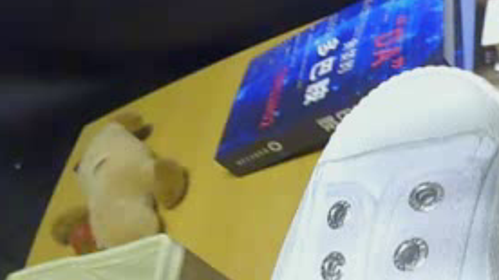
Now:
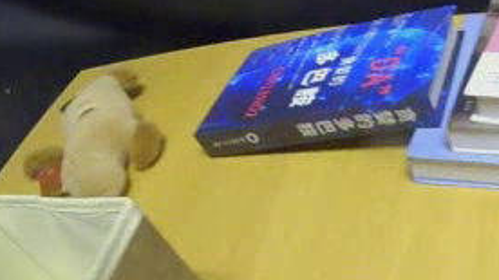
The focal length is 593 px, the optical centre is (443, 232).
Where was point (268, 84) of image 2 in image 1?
[276, 88]
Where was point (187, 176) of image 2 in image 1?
[218, 201]
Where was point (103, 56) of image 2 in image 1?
[102, 107]
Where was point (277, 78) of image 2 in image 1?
[283, 81]
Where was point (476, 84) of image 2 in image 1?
[490, 33]
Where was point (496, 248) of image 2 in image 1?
out of view
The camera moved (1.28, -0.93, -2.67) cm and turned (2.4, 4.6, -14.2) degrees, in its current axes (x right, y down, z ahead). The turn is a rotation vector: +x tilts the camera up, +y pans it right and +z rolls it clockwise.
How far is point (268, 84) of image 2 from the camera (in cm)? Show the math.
Same point in image 1: (276, 88)
Lens distortion: too large to triangulate
Estimated depth ≈ 60.0 cm
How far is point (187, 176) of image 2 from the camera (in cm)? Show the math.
Same point in image 1: (218, 201)
Lens distortion: too large to triangulate
Estimated depth ≈ 60.8 cm
